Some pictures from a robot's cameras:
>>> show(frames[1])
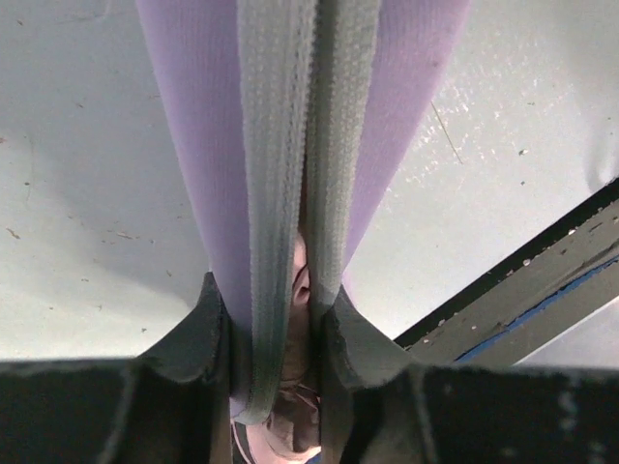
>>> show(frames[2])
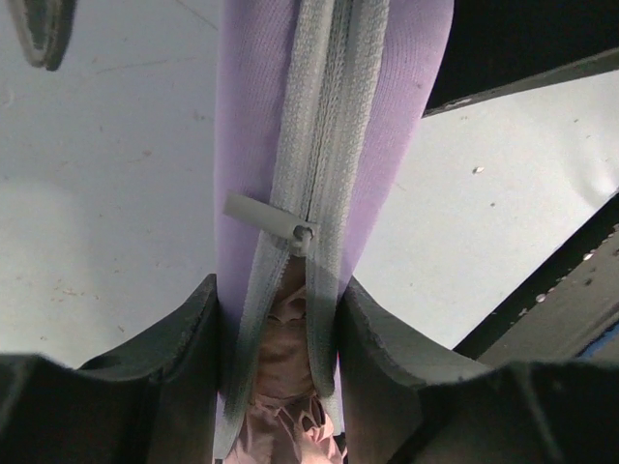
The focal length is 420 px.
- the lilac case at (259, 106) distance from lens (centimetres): 8.2
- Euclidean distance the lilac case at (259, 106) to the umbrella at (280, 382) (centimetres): 7.0
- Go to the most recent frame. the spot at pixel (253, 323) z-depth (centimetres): 9.9
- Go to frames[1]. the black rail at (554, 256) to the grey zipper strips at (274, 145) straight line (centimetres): 27.2
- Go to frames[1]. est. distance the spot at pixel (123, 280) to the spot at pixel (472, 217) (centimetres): 18.3
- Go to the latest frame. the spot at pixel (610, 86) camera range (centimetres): 19.0
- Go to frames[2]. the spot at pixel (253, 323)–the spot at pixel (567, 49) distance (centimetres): 9.2
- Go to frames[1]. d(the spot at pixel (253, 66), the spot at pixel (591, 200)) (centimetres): 26.7
